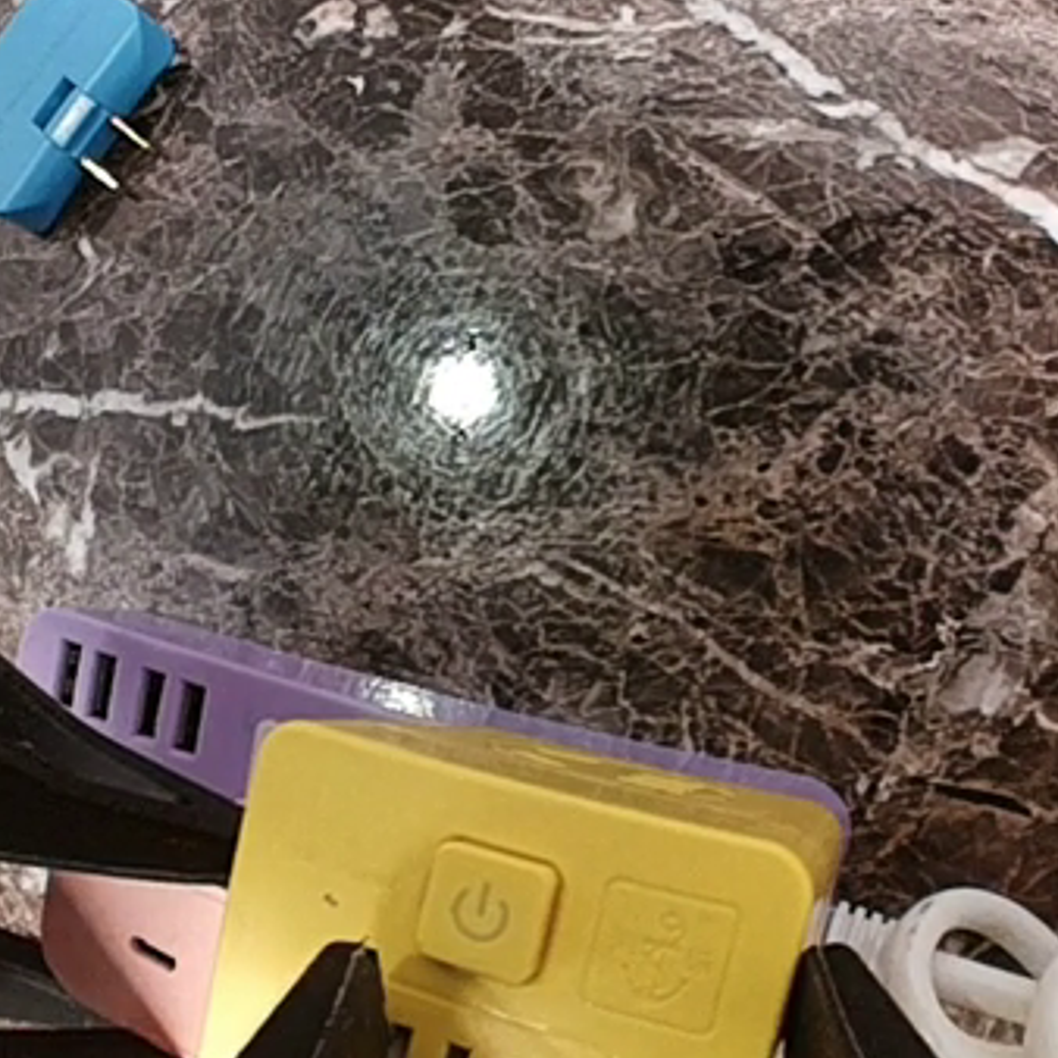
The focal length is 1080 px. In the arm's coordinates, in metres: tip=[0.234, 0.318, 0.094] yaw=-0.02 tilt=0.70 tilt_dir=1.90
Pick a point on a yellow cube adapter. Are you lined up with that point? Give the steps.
Yellow cube adapter: at (590, 921)
Going straight down, the gripper lands at: (587, 998)
Offset right in the picture ≈ 0.002 m
Offset up in the picture ≈ 0.009 m
Picture right, in the arm's axes = (cos(yaw), sin(yaw)) = (cos(-0.02), sin(-0.02)) = (1.000, -0.020)
Picture up, in the arm's axes = (-sin(yaw), cos(yaw)) = (0.020, 1.000)
Move = offset right × picture right + offset up × picture up = 0.002 × (1.000, -0.020) + 0.009 × (0.020, 1.000) = (0.002, 0.009) m
Target = tip + move = (0.234, 0.318) + (0.002, 0.009) = (0.236, 0.327) m
Distance to move = √(0.002² + 0.009²) = 0.009 m
Lined up (within 0.02 m)? 0.009 < 0.02, so yes
